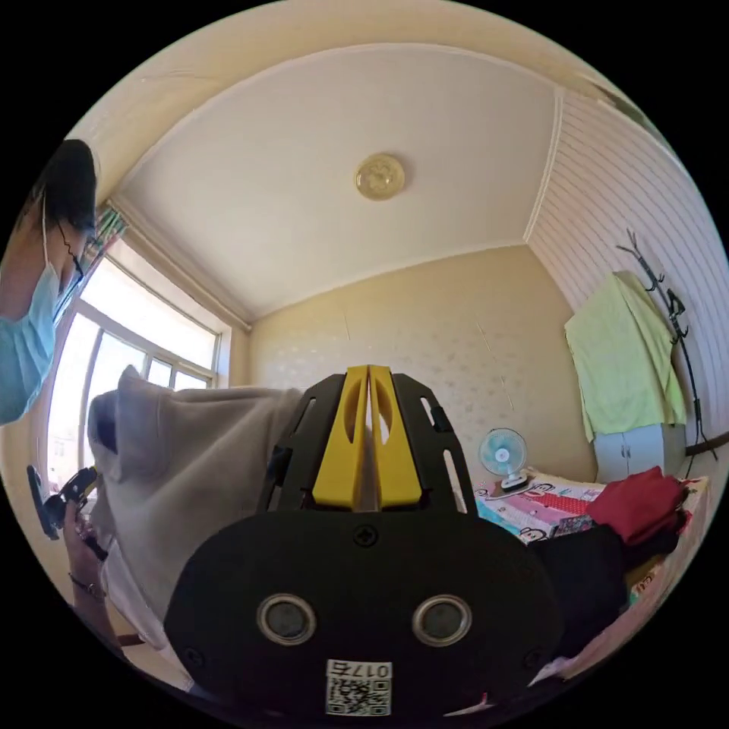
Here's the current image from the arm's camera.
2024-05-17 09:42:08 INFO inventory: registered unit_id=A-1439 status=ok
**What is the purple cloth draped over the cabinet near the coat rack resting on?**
The cloth is light green, not purple; it rests on the cabinet.

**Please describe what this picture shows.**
A fisheye view of a bright bedroom shows a black and yellow gripper in the foreground, a masked person at the left holding a device beside a grey garment, and a bed with clothes and a fan at the right.

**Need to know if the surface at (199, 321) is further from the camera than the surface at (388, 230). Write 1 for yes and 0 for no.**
1

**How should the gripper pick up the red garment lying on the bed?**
Pinch a raised fold and lift gently.

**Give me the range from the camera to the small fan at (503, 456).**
Close to 1.41 metres.

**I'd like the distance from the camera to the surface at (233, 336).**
2.46 metres.

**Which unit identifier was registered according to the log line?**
The registered unit identifier is A-1439.

